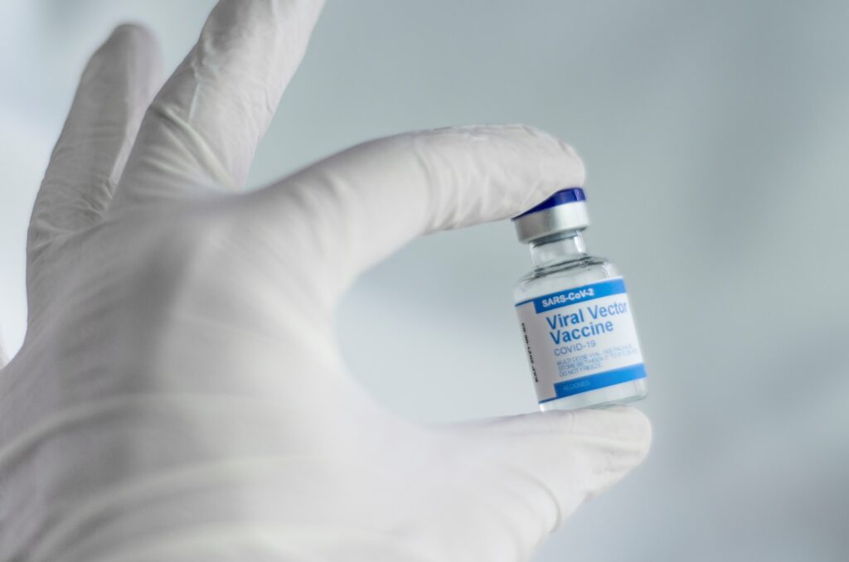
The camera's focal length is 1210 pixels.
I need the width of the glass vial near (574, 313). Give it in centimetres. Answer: 2.0 cm
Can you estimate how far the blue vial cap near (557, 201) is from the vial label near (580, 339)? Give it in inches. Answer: 1.0 in
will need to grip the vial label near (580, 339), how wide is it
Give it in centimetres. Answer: 2.0 cm
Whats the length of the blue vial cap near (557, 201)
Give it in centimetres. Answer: 1.4 cm
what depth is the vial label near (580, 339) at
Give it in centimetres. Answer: 21.4 cm
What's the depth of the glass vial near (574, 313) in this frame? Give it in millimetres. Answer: 214 mm
